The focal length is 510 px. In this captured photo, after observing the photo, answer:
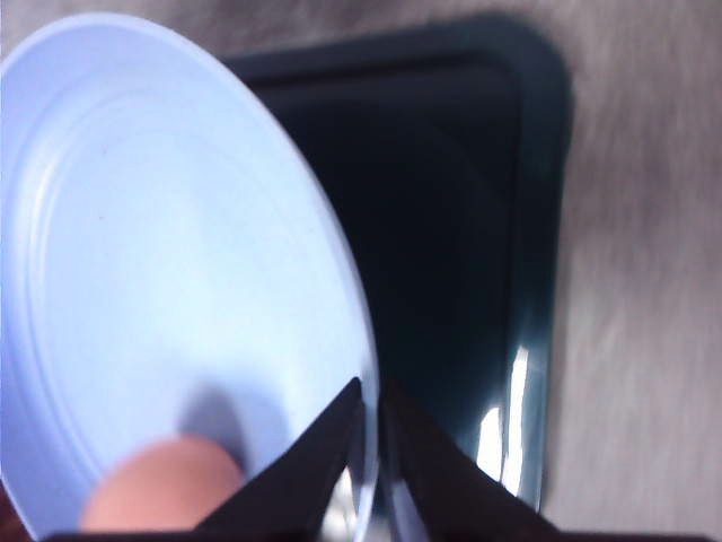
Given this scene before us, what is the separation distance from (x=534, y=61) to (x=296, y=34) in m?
0.081

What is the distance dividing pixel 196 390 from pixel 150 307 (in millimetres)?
33

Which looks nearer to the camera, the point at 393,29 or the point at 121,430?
the point at 393,29

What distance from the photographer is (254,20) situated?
0.597 feet

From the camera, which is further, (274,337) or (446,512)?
(274,337)

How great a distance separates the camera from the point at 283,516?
0.068 meters

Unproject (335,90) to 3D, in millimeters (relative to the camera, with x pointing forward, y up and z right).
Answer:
(169, 59, -12)

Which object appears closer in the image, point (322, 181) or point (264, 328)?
point (264, 328)

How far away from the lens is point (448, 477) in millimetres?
78

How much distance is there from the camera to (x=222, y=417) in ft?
0.550

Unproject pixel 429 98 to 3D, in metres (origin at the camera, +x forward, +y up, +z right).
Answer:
(0.156, 0.052, 0.018)

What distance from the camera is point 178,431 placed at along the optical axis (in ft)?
0.593

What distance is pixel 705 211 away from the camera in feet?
0.424

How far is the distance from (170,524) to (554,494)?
0.377ft

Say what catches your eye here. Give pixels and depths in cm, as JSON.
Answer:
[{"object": "egg", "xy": [168, 488], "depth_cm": 15.8}]

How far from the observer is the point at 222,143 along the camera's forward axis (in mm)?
138

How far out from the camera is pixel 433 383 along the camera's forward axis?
167mm

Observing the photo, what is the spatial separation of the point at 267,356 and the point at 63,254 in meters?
0.100
